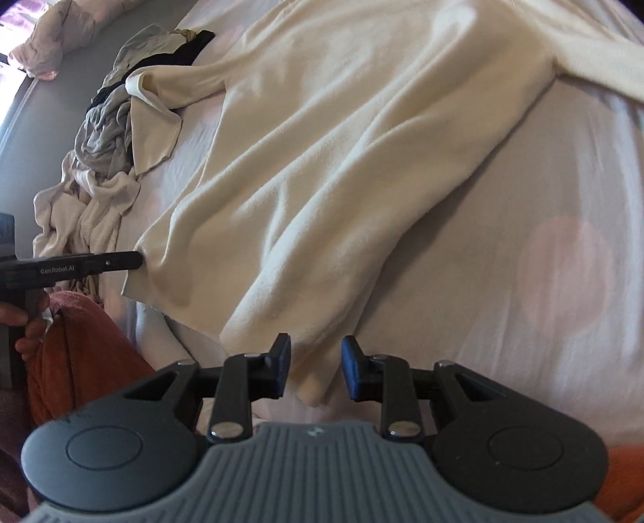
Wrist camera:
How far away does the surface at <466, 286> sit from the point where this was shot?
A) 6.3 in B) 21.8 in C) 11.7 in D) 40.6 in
A
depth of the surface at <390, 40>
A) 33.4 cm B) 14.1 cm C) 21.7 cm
C
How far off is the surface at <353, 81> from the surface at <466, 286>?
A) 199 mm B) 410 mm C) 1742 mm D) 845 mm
A
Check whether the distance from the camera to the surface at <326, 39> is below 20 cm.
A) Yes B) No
B
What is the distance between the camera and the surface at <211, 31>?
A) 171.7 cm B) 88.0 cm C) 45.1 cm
C
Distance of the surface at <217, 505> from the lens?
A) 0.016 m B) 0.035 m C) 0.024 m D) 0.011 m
B
